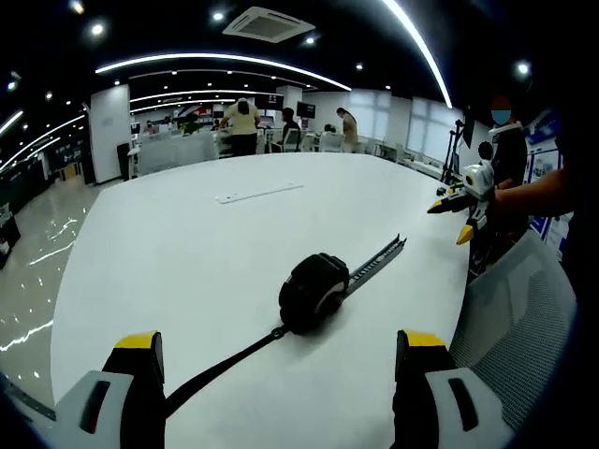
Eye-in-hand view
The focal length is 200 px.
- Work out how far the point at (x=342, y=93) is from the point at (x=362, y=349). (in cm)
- around 763.3 centimetres
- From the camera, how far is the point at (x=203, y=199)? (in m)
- around 0.532 metres
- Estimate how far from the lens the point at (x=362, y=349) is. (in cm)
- around 20.2 centimetres
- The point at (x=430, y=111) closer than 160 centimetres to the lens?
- no
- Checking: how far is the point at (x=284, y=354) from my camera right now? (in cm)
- around 19.6 centimetres
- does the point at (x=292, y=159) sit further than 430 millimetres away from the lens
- yes
